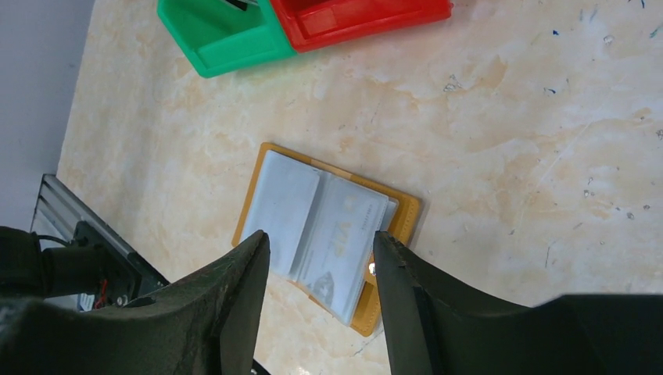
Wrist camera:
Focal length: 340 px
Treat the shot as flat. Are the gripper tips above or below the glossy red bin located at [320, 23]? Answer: below
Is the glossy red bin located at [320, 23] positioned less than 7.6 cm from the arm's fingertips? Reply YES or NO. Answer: NO
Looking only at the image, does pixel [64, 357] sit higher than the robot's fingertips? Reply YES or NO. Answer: NO
